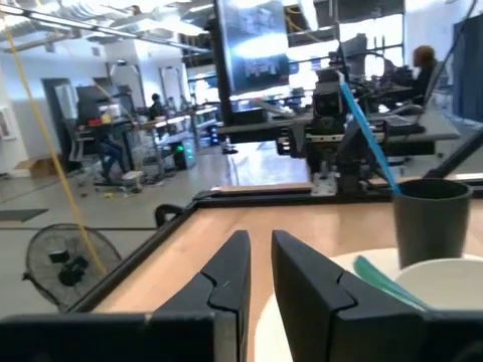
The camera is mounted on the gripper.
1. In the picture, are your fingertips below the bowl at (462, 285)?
No.
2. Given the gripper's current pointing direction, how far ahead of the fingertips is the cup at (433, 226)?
Approximately 0.205 m.
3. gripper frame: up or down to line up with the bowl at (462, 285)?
Move the gripper down.
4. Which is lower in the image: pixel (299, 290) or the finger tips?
In the image, pixel (299, 290) appears lower than the finger tips.
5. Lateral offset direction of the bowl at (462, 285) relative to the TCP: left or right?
Going by the photo, right.
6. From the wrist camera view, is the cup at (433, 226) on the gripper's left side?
no
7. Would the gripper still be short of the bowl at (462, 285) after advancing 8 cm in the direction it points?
yes
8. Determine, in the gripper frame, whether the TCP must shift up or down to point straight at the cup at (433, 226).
The gripper should go down.
